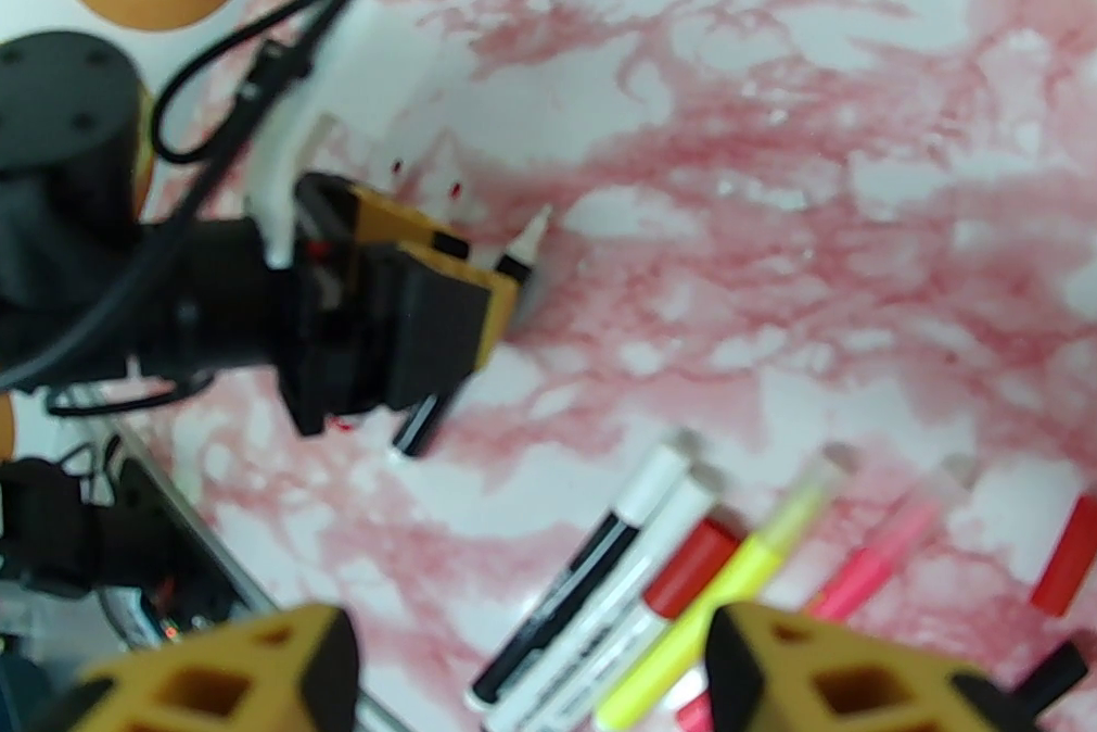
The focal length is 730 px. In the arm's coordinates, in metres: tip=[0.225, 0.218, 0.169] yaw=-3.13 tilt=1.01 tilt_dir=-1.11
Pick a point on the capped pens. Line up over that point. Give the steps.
Capped pens: pixel (632, 585)
Where the gripper would land: (821, 586)
Gap right in the image ≈ -0.067 m
Gap up in the image ≈ 0.006 m
Image right, in the arm's axes = (cos(yaw), sin(yaw)) = (cos(-3.13), sin(-3.13)) = (-1.000, -0.012)
Image up, in the arm's axes = (-sin(yaw), cos(yaw)) = (0.012, -1.000)
Move = gap right * image right + gap up * image up = -0.067 * (-1.000, -0.012) + 0.006 * (0.012, -1.000) = (0.067, -0.005) m
Target = tip + move = (0.225, 0.218) + (0.067, -0.005) = (0.292, 0.213) m
Distance to move = sqrt(0.067^2 + (-0.005)^2) = 0.067 m
Lined up to begin with (within 0.02 m)? 0.067 >= 0.02, so no
